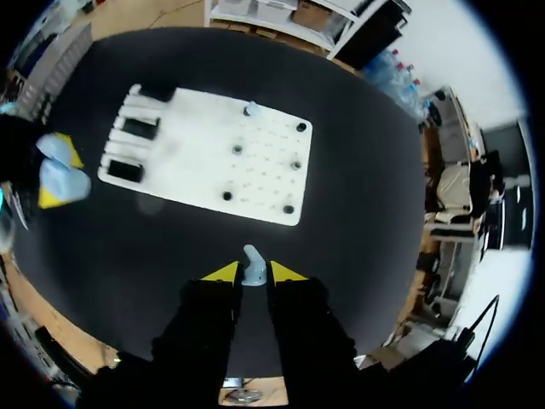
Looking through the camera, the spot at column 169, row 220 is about 8.3 in away.
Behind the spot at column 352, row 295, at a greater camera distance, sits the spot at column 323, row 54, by 36.2 in.
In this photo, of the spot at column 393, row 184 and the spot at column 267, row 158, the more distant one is the spot at column 393, row 184.
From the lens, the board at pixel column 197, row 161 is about 8.5 in away.
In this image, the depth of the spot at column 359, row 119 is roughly 11.1 in.
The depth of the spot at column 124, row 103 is 7.4 in.
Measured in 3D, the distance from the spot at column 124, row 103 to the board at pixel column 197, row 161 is 6.6 in.
